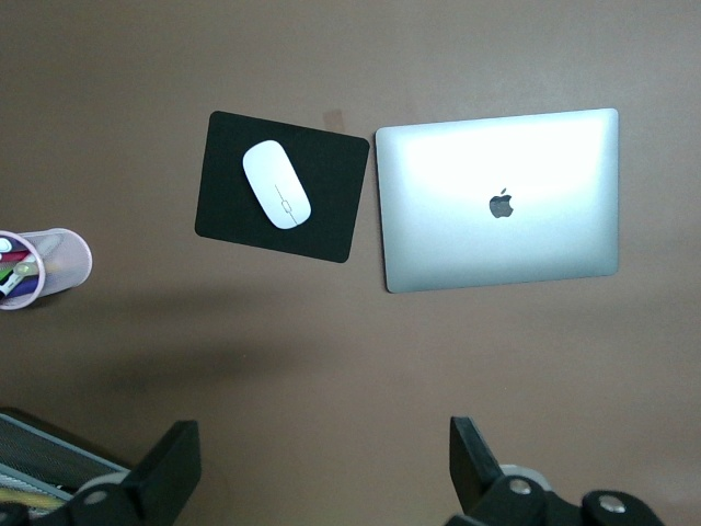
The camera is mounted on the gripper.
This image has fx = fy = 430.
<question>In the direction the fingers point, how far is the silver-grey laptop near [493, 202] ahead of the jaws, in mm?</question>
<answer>approx. 386 mm</answer>
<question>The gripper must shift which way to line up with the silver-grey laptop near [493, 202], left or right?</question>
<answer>right</answer>
